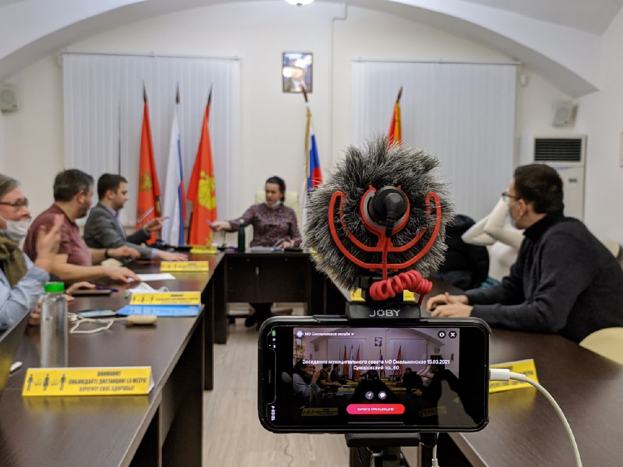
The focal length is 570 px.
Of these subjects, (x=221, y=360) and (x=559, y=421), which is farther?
(x=221, y=360)

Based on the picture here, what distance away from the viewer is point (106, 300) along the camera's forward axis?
228cm

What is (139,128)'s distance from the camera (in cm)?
570

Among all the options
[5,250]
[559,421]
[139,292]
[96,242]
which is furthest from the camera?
[96,242]

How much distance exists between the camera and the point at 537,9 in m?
5.35

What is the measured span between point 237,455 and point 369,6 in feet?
15.5

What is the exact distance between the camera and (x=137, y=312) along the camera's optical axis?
198 centimetres

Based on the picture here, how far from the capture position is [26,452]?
92 cm

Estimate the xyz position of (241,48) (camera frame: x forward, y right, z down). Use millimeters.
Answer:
(5815, -710, -1881)

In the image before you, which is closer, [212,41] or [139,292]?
[139,292]

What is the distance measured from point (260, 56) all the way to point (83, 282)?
389cm

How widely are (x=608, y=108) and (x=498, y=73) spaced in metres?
1.11

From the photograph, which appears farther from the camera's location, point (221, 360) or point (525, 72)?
point (525, 72)

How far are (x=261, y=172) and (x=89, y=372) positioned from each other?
4811 millimetres

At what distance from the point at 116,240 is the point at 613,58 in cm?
472

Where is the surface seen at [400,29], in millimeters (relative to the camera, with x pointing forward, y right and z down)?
(5890, 919, -2103)

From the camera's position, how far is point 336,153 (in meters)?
0.60

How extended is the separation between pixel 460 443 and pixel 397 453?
0.49 meters

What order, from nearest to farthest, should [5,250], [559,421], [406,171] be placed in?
[406,171] < [559,421] < [5,250]

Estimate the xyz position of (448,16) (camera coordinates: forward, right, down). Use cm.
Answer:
(544, 131, -207)

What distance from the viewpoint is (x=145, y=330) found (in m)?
1.78

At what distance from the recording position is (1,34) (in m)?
5.20

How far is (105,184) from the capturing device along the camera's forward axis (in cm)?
391
